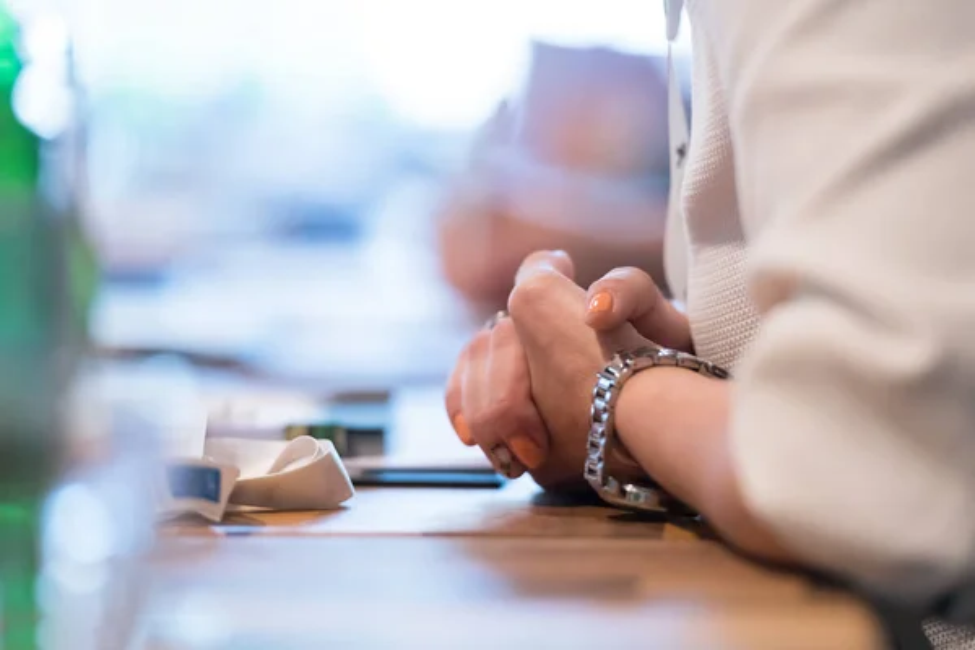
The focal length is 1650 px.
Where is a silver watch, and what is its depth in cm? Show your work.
Location: (608, 428)
Opposite edges: (613, 504), (650, 346)
Apparent size = sqrt((650 - 613)**2 + (504 - 346)**2) = 162 px
True size ~ 6.3 cm
Distance from the camera = focal length * true size / apparent size = 1650 * 6.3 / 162 = 64.2 cm
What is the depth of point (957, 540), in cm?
50.0
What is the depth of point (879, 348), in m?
0.504
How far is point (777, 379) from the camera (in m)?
0.518
